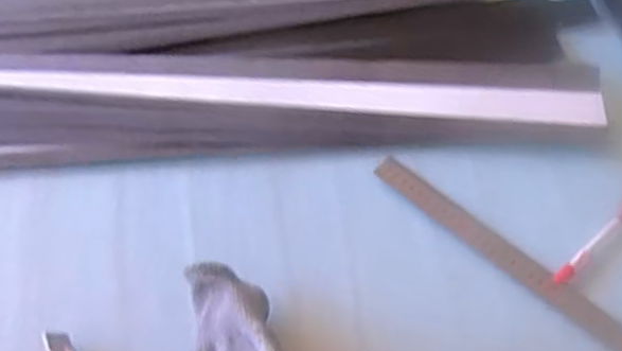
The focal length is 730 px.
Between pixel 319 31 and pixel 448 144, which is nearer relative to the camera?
pixel 448 144

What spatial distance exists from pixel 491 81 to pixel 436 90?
63 millimetres

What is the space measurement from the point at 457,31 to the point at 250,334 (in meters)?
0.449

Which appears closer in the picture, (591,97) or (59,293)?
(59,293)

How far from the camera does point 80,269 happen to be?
27.25 inches

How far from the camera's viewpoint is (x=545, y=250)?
0.658m

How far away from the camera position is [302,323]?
25.22 inches

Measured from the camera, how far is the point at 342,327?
25.24 inches

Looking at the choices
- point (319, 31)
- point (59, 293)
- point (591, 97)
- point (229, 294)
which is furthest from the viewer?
point (319, 31)

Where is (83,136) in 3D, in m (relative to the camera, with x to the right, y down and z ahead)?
(-0.222, -0.039, 0.765)

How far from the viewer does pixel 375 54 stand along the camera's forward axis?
2.737 feet

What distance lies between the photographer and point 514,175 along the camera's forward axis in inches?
28.16

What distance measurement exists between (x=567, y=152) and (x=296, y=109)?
28.6cm

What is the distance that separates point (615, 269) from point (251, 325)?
35.7 cm

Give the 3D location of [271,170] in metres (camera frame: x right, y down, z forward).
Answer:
(-0.037, -0.005, 0.752)

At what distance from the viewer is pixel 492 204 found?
0.694 meters

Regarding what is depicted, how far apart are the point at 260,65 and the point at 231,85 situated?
0.148 ft

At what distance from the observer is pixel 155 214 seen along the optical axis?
2.364 ft

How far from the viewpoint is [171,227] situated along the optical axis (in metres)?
0.708

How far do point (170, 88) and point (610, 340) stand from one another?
20.03 inches

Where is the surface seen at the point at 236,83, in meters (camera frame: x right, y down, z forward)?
(-0.077, -0.100, 0.813)

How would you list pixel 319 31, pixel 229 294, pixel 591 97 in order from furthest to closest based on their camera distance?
pixel 319 31 → pixel 591 97 → pixel 229 294
